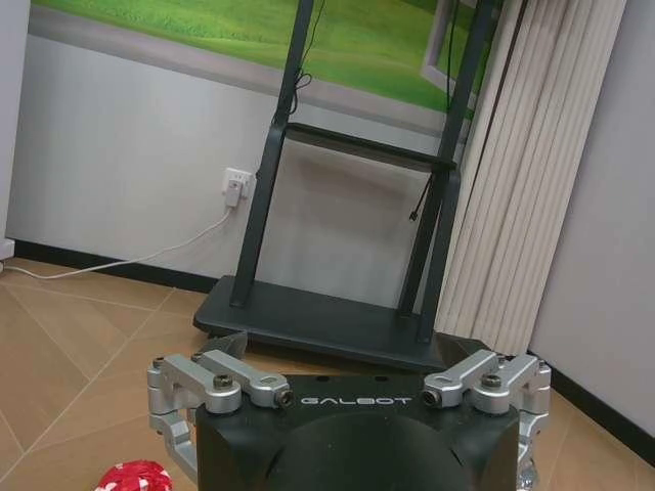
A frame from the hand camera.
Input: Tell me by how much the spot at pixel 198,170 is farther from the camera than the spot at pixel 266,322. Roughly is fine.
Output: around 0.3 m
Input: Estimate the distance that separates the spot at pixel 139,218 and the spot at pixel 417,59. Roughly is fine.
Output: around 1.1 m
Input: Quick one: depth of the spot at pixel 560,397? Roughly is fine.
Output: around 1.2 m
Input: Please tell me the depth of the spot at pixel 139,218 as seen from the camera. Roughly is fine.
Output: around 1.3 m
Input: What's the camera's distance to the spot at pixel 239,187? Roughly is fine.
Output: around 1.3 m
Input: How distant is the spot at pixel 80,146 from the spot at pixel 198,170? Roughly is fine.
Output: around 0.4 m
